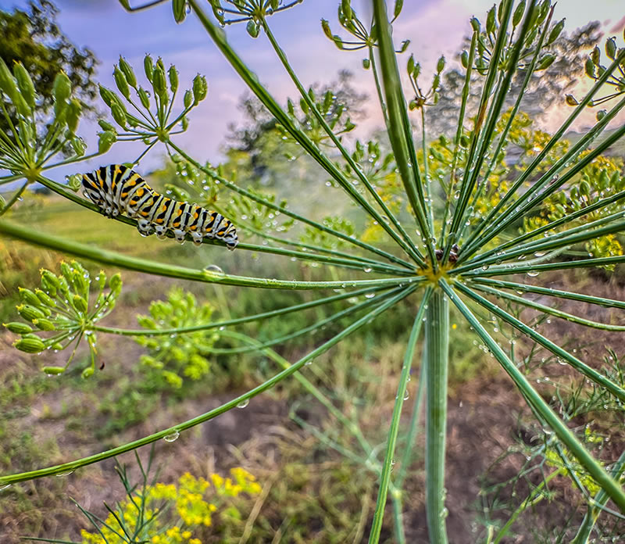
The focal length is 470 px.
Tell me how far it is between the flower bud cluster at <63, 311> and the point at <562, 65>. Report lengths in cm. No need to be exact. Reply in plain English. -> About 13cm, straight-line.
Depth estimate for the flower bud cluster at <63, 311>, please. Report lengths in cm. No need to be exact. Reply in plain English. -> 11cm, roughly.
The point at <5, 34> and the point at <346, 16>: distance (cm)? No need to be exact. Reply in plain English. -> My estimate is 8cm.
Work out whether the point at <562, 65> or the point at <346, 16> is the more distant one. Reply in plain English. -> The point at <562, 65>, I'd say.
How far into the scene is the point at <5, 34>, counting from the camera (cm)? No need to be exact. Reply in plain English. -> 11cm, roughly.
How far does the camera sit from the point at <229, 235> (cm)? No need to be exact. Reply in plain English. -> I'd say 10cm.
